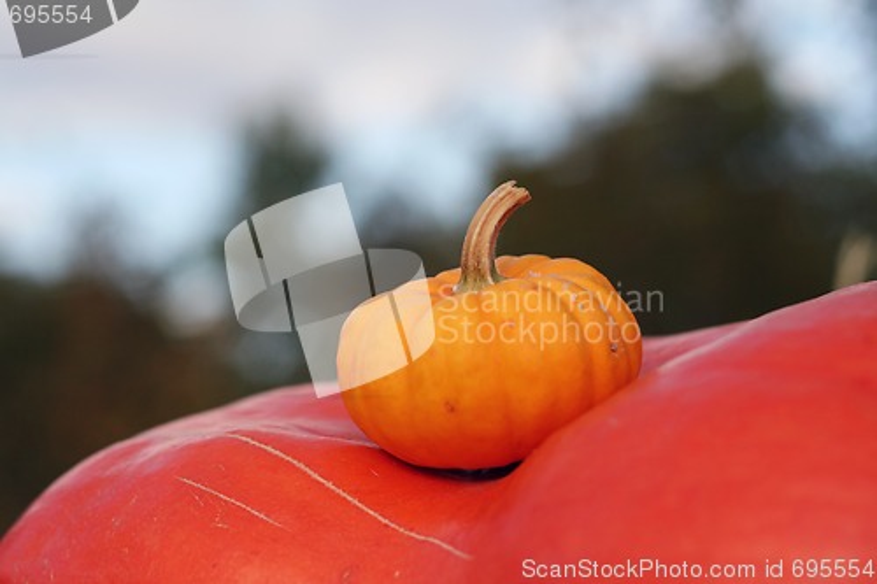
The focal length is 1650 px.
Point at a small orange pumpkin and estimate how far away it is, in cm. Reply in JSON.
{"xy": [488, 351], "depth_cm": 41.7}
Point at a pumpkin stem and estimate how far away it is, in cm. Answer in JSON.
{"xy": [486, 237], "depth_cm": 43.6}
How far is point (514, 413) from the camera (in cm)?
41.7
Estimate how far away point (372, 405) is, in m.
0.429
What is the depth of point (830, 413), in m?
0.366
